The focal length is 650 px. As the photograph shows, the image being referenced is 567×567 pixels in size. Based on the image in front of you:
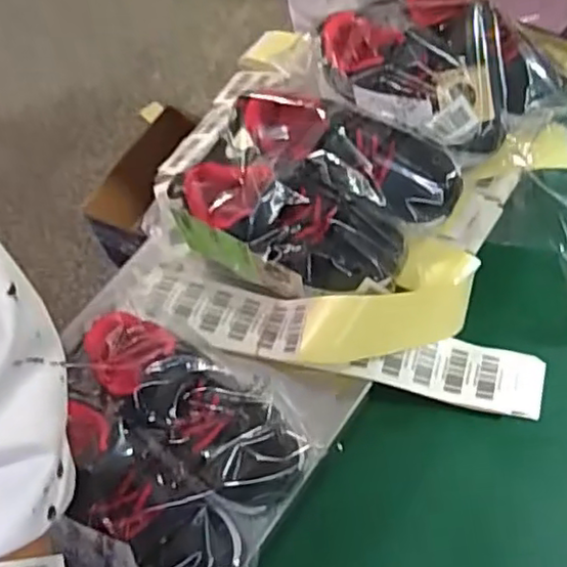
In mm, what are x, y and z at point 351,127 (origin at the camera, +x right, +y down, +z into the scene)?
(56, -113, 507)

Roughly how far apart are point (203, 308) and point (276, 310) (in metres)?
0.060

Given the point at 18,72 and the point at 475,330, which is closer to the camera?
the point at 475,330

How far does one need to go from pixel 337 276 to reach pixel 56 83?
1471mm

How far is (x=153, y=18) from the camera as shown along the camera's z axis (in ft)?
6.020

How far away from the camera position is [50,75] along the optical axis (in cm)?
179.6

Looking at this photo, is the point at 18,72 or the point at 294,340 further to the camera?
the point at 18,72

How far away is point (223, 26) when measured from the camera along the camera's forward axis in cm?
172.5

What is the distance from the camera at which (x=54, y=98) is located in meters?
1.733

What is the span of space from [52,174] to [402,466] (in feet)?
4.161

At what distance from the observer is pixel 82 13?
1.908 metres

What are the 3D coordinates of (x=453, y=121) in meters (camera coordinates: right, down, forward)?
(0.140, -0.126, 0.525)

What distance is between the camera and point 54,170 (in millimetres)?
1559

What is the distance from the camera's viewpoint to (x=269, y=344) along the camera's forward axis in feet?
1.699

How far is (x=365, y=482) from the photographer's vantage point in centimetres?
47.3

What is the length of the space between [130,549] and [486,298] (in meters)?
0.322

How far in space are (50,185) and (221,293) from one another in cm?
108.6

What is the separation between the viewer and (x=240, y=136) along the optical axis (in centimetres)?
55.3

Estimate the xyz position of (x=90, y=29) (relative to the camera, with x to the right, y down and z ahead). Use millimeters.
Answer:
(-459, -621, 1872)

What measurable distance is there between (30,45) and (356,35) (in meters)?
1.501
